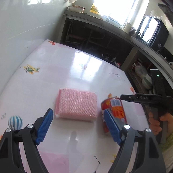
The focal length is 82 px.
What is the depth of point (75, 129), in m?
0.183
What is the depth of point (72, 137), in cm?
16.9
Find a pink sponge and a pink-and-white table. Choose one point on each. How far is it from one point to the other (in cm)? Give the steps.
Pink sponge: at (76, 106), depth ≈ 19.4 cm
Pink-and-white table: at (77, 71), depth ≈ 33.2 cm
Difference in the image plane ≈ 11.2 cm
Depth difference = 33.2 - 19.4 = 13.8 cm
Straight-line distance = sqrt(difference in the image plane^2 + depth difference^2) = sqrt(11.2^2 + 13.8^2) = 17.8 cm
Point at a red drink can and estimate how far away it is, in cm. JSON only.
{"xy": [115, 109], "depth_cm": 17.9}
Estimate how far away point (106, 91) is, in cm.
30.6
